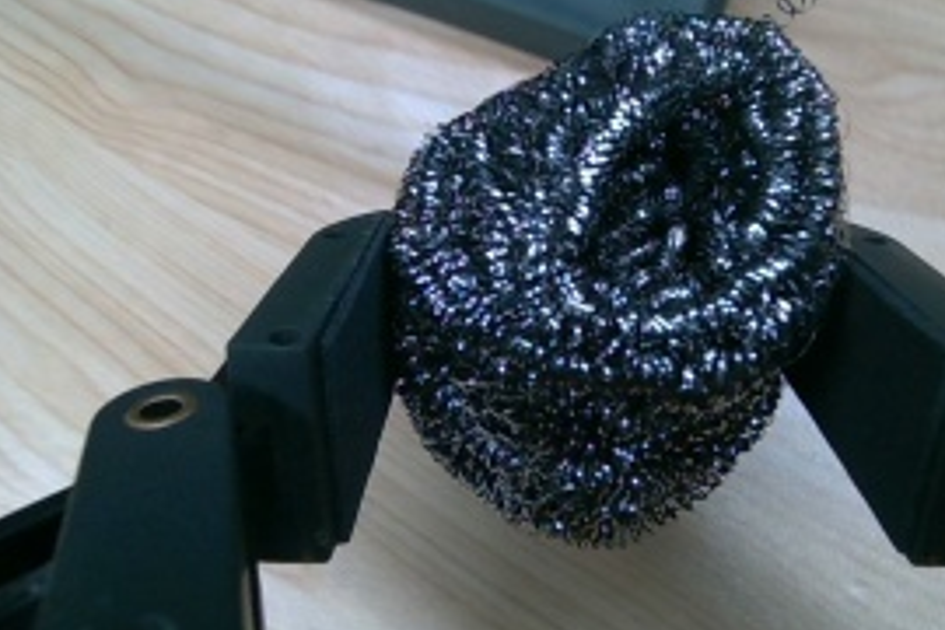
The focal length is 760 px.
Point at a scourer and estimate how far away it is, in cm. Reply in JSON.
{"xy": [621, 229], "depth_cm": 7.7}
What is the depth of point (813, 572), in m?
0.132
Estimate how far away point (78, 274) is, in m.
0.163
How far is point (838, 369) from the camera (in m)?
0.088
